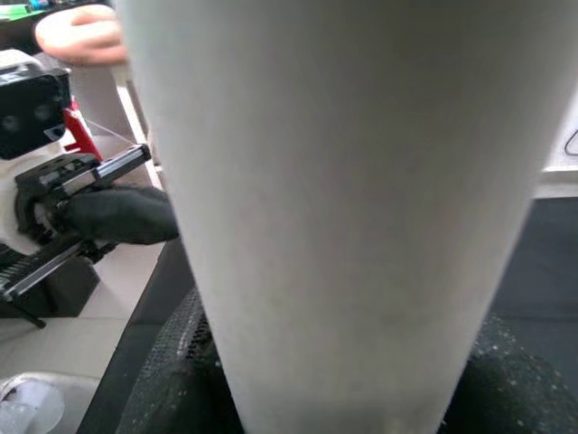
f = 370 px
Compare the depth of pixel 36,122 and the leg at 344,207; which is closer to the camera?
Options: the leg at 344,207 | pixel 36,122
the leg at 344,207
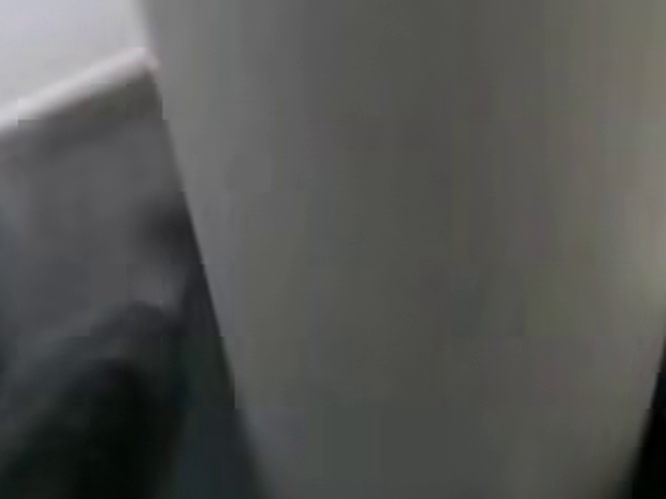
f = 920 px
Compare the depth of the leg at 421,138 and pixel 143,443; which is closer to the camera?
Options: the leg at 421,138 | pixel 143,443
the leg at 421,138
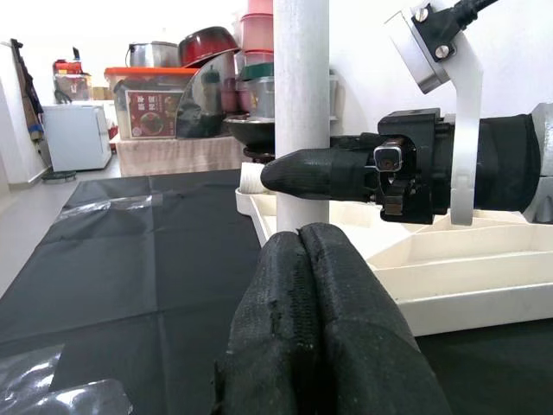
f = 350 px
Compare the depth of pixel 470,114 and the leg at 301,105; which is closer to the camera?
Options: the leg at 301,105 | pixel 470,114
pixel 470,114
